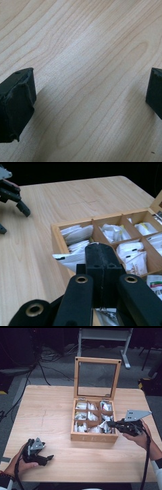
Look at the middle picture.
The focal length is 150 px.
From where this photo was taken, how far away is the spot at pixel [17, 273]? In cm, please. 28.0 cm
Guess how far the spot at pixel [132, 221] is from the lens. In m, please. 0.330 m
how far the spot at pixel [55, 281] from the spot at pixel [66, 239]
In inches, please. 3.1 in
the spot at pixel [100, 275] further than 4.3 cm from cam Yes
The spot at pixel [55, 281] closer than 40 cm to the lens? Yes
